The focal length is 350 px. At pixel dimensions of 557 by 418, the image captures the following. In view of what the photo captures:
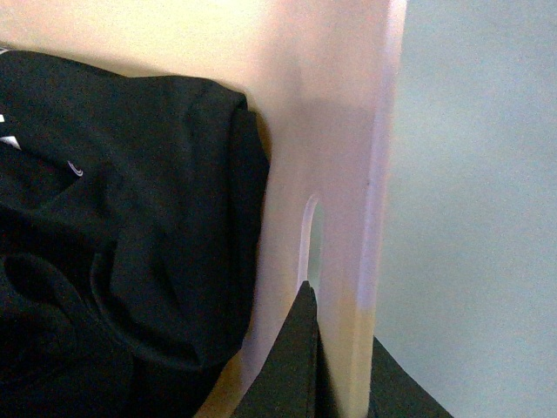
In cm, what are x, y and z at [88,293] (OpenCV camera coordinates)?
(-11.0, 4.6, 19.9)

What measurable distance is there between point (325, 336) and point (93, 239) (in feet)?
0.56

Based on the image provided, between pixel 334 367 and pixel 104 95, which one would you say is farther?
pixel 104 95

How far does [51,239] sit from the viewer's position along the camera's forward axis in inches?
8.14

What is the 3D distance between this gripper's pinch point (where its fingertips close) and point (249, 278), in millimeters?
87

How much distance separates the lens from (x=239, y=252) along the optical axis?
0.594 feet

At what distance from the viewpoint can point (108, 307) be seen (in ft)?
0.60

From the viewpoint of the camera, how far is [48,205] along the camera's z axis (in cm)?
19.5

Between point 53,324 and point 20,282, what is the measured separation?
30mm

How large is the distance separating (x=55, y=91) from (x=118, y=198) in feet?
0.22

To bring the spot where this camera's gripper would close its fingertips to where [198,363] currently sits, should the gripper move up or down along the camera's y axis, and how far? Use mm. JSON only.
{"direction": "down", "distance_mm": 55}

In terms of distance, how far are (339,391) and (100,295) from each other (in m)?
0.16

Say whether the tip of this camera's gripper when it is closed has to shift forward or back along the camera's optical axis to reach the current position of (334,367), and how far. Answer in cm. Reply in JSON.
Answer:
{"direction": "back", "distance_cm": 2.8}

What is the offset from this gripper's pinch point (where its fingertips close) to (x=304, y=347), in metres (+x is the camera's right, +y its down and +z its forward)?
(-0.003, 0.005, -0.030)

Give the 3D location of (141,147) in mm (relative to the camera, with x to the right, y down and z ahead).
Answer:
(-70, -33, 175)

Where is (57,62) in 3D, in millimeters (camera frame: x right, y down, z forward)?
(-122, -83, 189)

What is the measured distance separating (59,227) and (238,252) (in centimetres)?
11.0

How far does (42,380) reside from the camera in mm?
200

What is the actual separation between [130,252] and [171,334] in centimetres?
4.8

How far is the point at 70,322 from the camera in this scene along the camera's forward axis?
20.3 centimetres

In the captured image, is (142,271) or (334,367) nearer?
(334,367)

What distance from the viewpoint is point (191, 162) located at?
6.89 inches

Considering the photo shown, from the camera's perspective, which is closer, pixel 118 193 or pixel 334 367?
pixel 334 367

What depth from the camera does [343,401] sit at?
6.8 centimetres

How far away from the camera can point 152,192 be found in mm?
172
